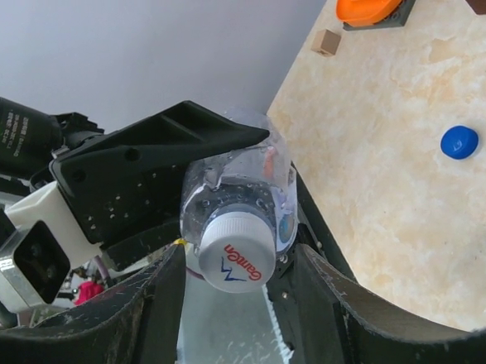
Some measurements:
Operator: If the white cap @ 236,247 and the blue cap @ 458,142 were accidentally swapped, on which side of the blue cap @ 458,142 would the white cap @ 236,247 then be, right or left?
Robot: right
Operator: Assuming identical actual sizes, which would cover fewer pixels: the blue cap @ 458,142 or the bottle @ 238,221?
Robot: the blue cap
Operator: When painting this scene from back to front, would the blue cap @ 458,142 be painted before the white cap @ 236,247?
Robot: yes
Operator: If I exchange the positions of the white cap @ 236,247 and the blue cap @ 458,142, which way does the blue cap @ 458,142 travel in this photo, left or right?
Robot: left
